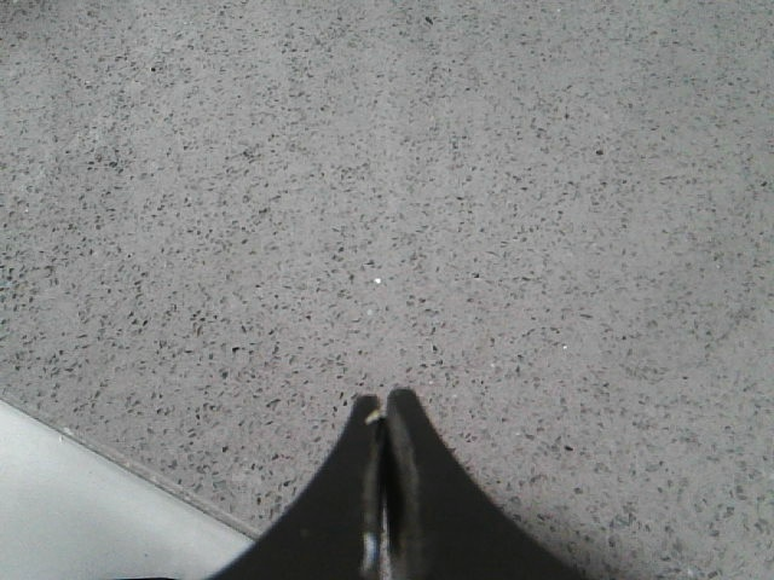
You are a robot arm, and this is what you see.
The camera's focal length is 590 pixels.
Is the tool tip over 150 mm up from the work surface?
no
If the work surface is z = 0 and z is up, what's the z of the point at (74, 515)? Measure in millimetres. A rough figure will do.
about 0 mm
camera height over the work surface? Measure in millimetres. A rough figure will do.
about 220 mm
